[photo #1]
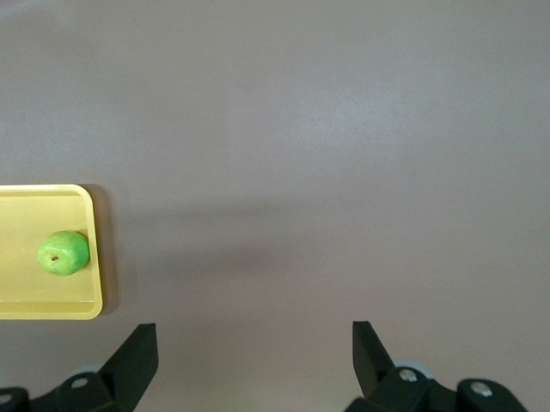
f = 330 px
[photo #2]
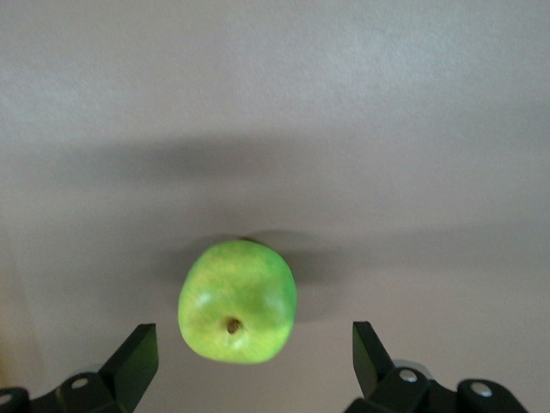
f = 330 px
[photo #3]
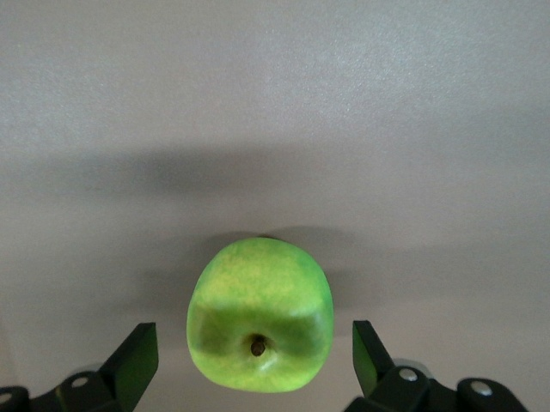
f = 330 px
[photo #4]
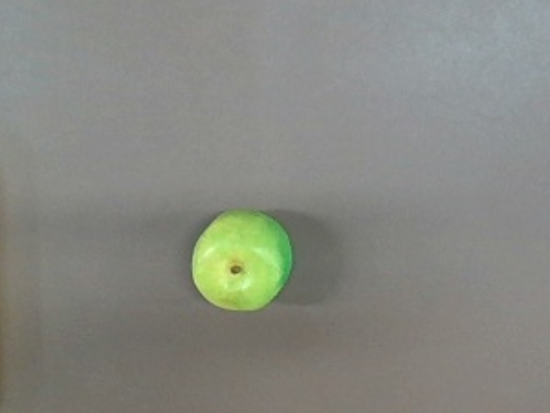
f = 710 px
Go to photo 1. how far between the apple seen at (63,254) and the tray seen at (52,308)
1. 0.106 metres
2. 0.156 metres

2

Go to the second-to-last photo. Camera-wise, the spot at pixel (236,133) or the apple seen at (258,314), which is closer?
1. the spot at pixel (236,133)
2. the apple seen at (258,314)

2

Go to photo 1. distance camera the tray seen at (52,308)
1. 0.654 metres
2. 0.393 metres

1

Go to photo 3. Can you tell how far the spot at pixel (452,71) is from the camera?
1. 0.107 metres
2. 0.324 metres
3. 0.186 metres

3

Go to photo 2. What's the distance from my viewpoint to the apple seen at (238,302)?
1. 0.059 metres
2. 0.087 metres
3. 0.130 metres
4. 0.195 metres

4

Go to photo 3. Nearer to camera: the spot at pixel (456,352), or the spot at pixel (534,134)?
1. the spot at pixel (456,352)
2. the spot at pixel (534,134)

2

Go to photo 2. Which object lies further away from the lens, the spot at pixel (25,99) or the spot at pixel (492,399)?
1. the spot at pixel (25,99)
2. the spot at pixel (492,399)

1

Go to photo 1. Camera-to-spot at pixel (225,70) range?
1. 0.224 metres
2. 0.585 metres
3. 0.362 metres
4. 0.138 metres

2

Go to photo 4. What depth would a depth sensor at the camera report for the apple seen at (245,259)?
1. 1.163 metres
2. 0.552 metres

2

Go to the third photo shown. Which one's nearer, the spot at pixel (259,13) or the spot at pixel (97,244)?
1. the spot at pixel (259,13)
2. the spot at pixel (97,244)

1

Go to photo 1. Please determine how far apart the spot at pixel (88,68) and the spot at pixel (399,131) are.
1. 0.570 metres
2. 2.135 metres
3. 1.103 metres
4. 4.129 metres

1

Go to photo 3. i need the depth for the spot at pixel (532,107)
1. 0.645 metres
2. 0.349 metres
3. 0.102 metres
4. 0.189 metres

4

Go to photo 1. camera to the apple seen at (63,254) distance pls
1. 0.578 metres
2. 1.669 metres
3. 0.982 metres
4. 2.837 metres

1

